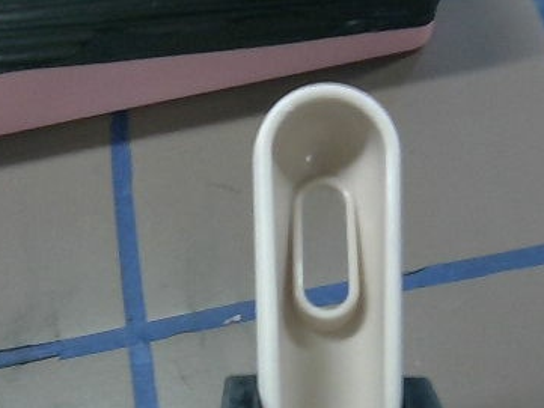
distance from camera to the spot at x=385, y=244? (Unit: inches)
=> roughly 5.8 inches
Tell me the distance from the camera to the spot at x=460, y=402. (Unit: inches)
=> roughly 11.3 inches
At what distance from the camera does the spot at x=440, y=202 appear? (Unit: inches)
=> roughly 13.2 inches
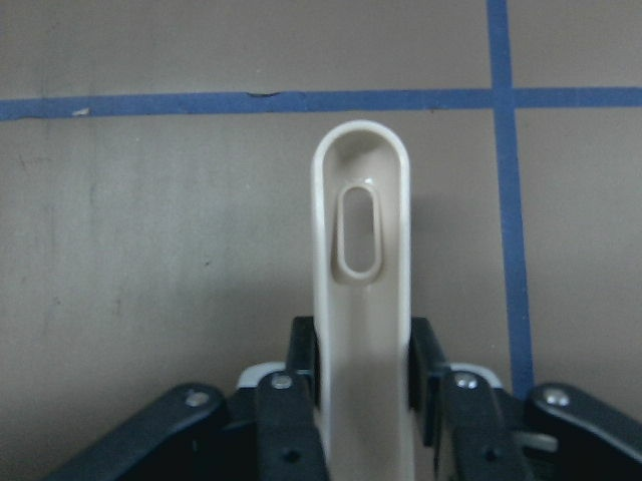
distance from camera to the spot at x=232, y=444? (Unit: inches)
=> roughly 4.0 inches
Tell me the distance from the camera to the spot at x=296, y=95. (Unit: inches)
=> roughly 8.5 inches
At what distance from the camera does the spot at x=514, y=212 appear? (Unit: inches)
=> roughly 8.3 inches
